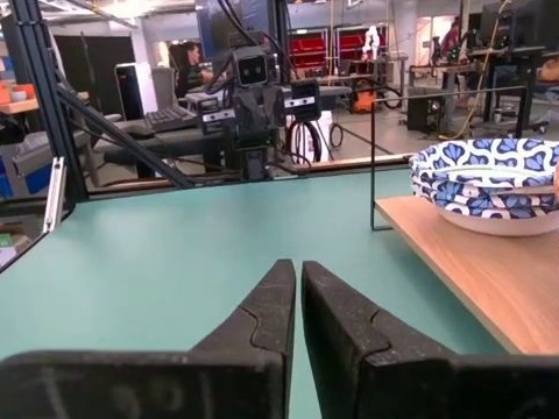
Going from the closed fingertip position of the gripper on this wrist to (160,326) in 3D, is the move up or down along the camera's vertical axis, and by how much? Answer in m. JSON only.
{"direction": "down", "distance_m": 0.103}

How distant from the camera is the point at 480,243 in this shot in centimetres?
39.7

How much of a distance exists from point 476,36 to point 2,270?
171.11 inches

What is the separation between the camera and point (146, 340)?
36.5 centimetres

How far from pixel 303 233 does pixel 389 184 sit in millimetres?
253

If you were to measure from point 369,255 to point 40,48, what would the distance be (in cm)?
69.1

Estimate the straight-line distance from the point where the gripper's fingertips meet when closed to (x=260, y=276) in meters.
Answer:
0.355

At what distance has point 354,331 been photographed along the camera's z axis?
0.213 feet

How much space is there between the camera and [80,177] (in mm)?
747

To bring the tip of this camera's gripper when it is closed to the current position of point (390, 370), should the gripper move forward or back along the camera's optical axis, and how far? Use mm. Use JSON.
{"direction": "back", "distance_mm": 61}

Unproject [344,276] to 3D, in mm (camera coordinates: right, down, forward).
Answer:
(75, 79, 446)

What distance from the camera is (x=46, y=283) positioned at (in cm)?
47.3

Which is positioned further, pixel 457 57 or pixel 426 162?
pixel 457 57

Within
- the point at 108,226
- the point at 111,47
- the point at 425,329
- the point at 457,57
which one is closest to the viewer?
the point at 425,329

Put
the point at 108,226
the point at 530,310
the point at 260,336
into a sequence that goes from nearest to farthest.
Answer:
the point at 260,336, the point at 530,310, the point at 108,226

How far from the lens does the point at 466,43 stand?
3.768 meters

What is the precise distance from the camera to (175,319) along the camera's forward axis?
392mm

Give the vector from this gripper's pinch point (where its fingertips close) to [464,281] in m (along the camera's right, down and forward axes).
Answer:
(0.159, 0.046, 0.233)

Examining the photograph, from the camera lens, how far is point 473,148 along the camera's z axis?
50.8cm

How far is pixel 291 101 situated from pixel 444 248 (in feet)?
1.075

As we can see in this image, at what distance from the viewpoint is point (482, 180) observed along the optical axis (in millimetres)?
468

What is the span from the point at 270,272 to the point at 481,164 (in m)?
0.490

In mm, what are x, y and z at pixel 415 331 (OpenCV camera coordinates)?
(24, 21, 66)

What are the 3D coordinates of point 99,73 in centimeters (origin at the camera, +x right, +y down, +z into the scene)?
(-113.3, -85.3, 231.1)

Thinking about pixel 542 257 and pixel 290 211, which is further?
pixel 290 211

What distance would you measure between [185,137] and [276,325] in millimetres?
1103

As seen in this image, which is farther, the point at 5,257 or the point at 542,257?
the point at 5,257
